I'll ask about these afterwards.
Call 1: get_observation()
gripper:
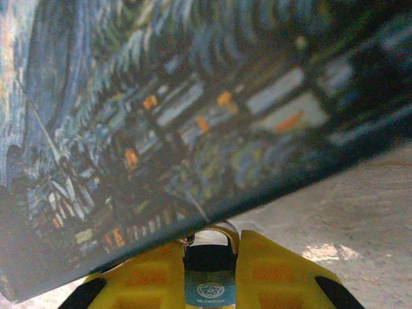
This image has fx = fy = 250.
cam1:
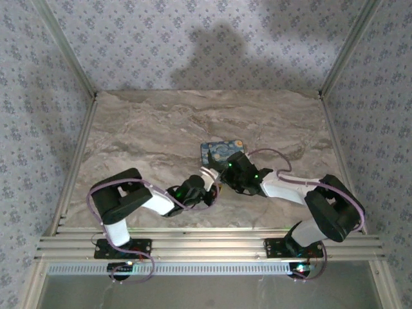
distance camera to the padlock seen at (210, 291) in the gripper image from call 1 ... 0.081 m
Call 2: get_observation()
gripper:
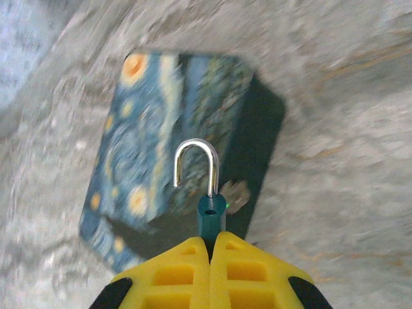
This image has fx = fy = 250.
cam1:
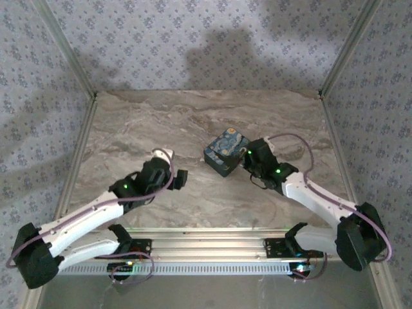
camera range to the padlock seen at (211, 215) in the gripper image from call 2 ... 0.092 m
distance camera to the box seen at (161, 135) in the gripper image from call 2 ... 0.180 m
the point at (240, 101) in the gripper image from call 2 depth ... 0.147 m
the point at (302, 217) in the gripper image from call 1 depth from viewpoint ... 0.103 m
